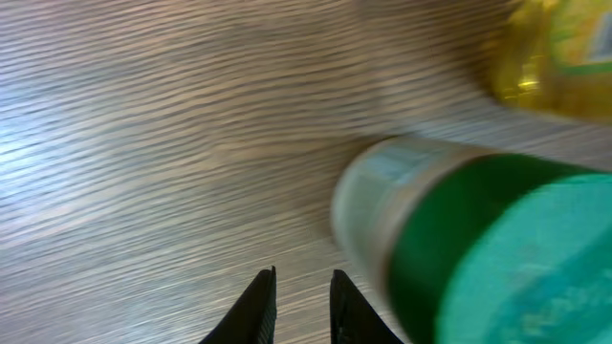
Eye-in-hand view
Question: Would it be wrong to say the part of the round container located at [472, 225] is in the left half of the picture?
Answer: Yes.

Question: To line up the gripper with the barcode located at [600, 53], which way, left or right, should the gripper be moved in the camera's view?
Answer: Right.

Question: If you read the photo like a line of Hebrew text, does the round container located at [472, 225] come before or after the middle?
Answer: Before.

